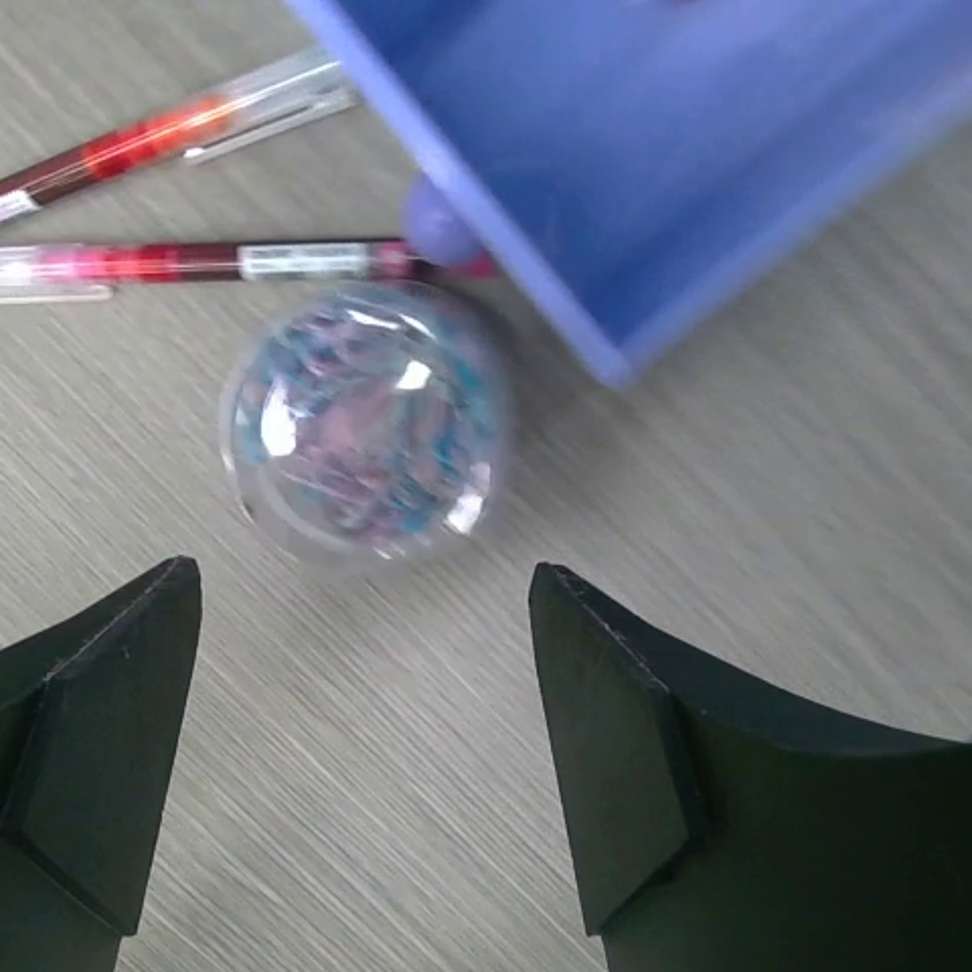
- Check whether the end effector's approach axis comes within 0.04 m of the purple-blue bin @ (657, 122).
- No
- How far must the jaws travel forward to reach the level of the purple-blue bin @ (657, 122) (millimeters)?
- Roughly 92 mm ahead of the tips.
